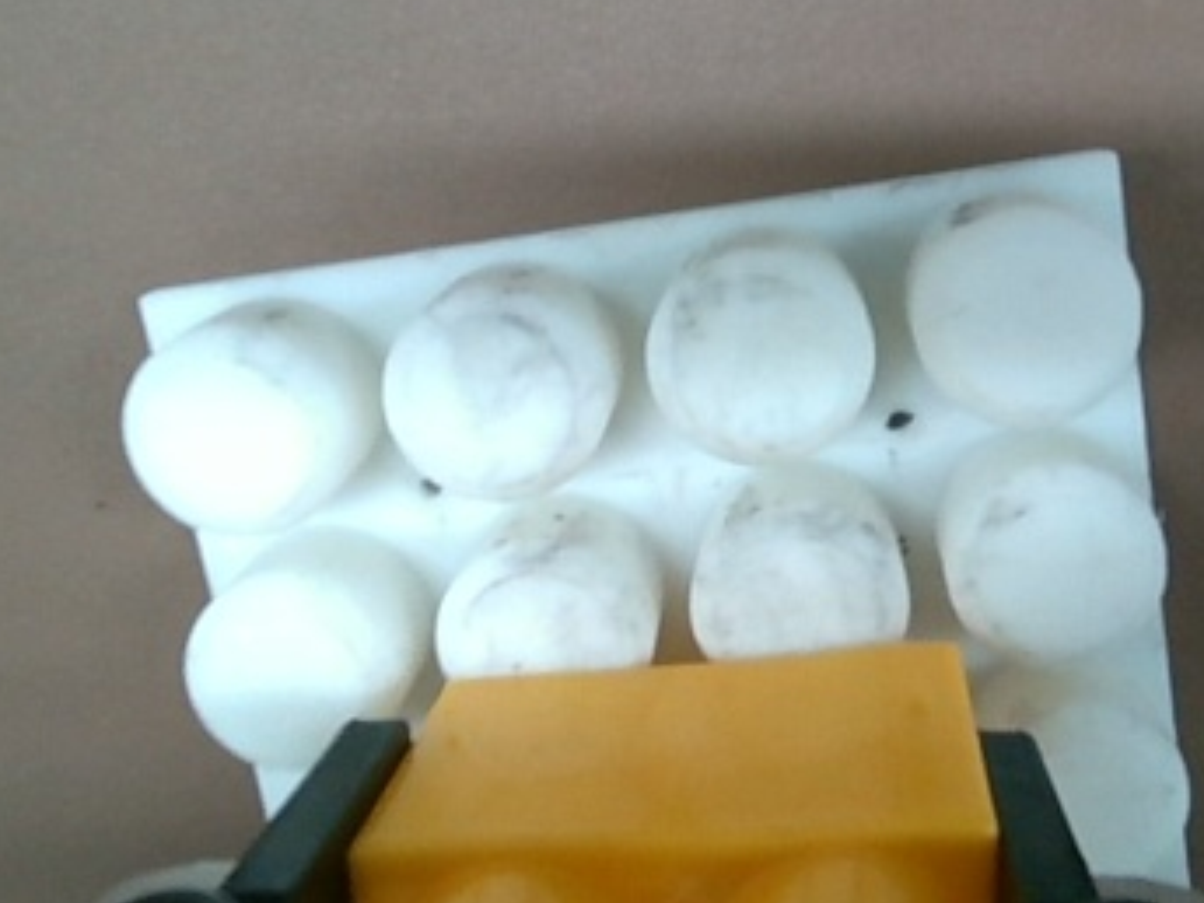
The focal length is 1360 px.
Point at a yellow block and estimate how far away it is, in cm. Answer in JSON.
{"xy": [698, 768], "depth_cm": 13.7}
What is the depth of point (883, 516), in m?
0.169
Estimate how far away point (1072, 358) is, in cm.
15.8
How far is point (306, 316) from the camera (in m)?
0.171
